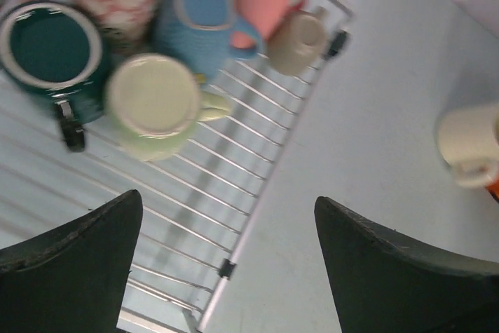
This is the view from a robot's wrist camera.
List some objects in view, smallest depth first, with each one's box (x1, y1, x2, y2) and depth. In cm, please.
- cream mug: [105, 53, 231, 161]; 25.1 cm
- blue mug: [152, 0, 264, 83]; 25.7 cm
- pink mug: [76, 0, 158, 55]; 27.0 cm
- beige mug: [267, 7, 329, 76]; 33.6 cm

